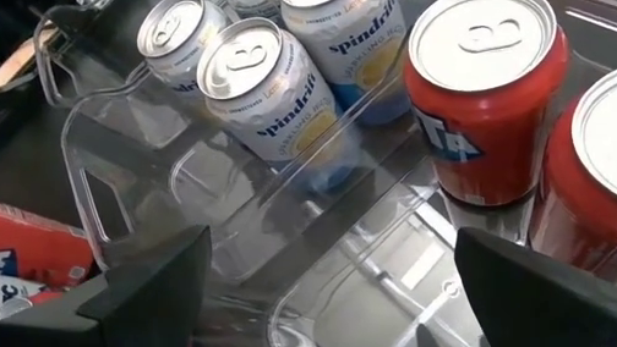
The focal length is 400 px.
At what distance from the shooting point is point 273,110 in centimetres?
21.3

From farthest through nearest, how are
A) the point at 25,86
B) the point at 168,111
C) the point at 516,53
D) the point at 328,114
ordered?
the point at 25,86 > the point at 168,111 > the point at 328,114 > the point at 516,53

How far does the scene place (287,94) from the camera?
8.36 inches

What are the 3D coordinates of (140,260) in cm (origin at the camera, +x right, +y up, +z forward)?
(-3.4, -1.8, 7.8)

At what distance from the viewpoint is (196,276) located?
0.305 feet

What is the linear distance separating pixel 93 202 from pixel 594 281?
27.2cm

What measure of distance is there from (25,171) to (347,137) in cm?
45.8

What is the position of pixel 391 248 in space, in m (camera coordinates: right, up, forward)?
(0.056, -0.051, 0.269)

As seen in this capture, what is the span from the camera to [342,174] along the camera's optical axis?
28.8 cm

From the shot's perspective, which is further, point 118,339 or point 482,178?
point 482,178

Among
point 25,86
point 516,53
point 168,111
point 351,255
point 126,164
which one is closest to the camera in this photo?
point 516,53

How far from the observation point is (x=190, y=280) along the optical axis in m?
0.09

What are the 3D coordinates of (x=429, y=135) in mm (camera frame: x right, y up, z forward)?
(58, 19, 193)

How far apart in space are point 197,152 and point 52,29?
389mm

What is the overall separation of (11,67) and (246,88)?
0.64m

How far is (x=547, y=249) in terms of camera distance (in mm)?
188

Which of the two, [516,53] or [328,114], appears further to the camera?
[328,114]

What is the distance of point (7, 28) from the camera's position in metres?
2.38

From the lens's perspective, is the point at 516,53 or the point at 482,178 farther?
the point at 482,178

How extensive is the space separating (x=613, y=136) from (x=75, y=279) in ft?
1.32

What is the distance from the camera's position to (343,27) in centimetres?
21.5

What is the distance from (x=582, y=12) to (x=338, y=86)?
13.0 cm

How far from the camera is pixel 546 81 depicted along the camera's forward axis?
15.2cm
